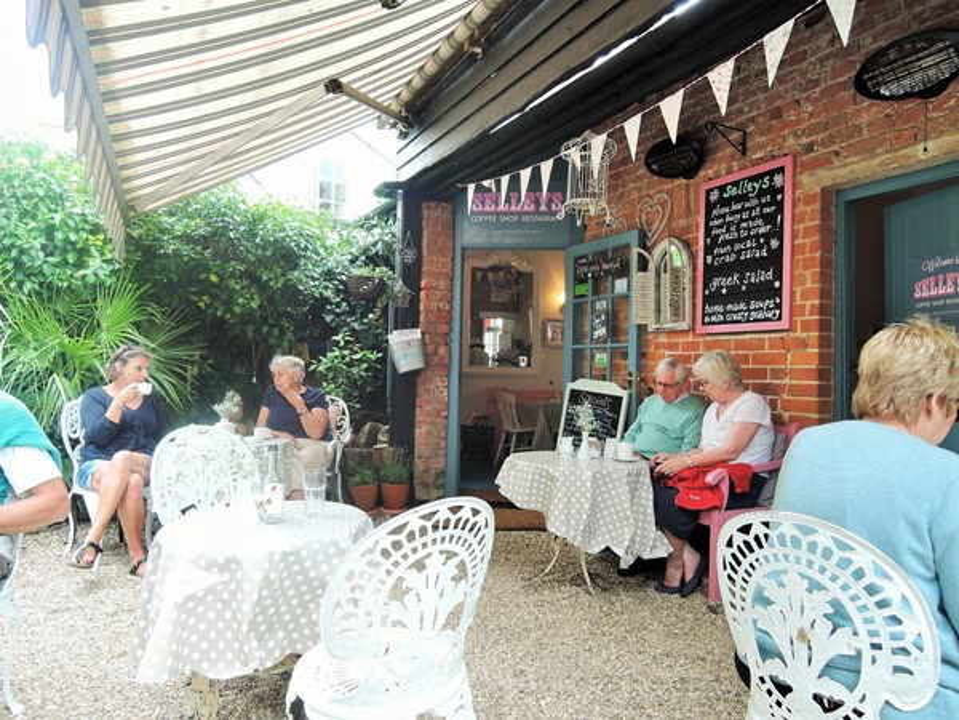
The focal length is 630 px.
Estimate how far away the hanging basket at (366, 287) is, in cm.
576.2
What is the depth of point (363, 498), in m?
5.180
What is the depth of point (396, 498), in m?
5.207
